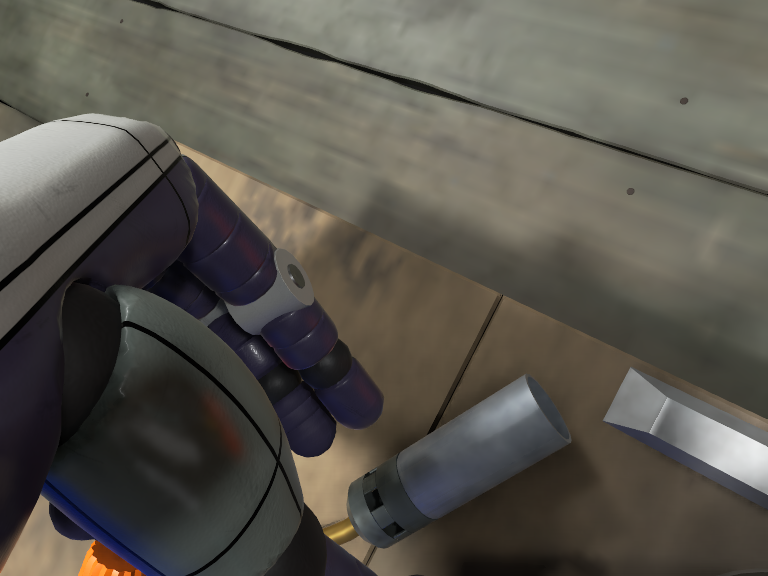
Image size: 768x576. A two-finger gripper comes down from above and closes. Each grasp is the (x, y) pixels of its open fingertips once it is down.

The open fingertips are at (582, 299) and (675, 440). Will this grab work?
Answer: No

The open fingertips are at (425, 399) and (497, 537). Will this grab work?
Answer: Yes

